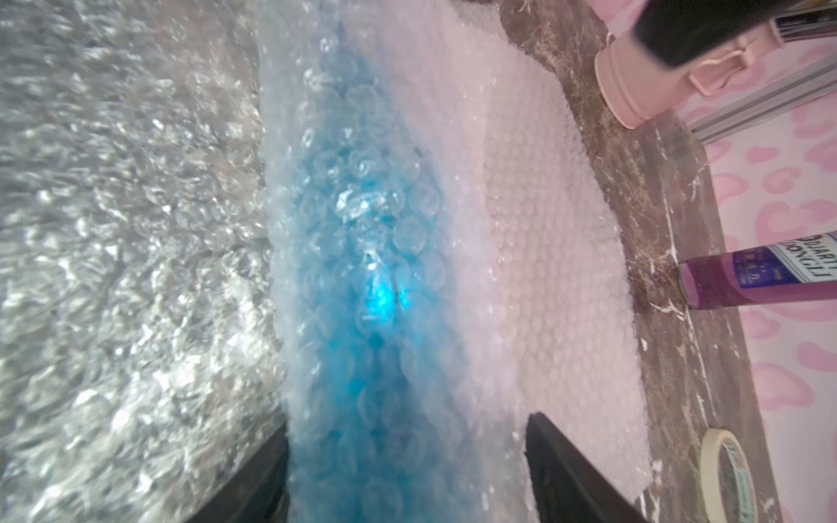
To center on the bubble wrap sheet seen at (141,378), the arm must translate left.
